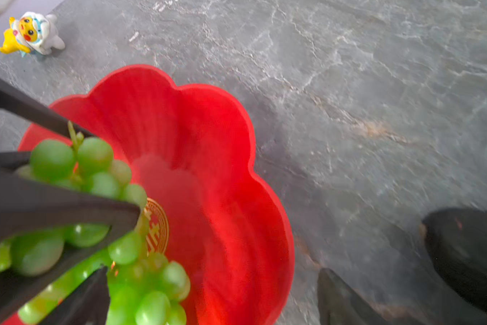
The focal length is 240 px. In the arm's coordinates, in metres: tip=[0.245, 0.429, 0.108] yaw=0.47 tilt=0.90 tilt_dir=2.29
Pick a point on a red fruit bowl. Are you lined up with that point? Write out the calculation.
Red fruit bowl: at (180, 132)
Spot straight below the gripper: (241, 270)
Offset right in the picture ≈ -0.049 m
Offset up in the picture ≈ 0.102 m
Picture right, in the arm's axes = (cos(yaw), sin(yaw)) = (cos(0.47), sin(0.47)) = (0.892, 0.453)
Picture up, in the arm's axes = (-sin(yaw), cos(yaw)) = (-0.453, 0.892)
Move = offset right × picture right + offset up × picture up = -0.049 × (0.892, 0.453) + 0.102 × (-0.453, 0.892) = (-0.090, 0.069) m
Target = tip + move = (0.245, 0.429) + (-0.090, 0.069) = (0.155, 0.498) m
Length of the move = √((-0.090)² + 0.069²) = 0.113 m
Lined up (within 0.02 m)? 0.113 ≥ 0.02, so no
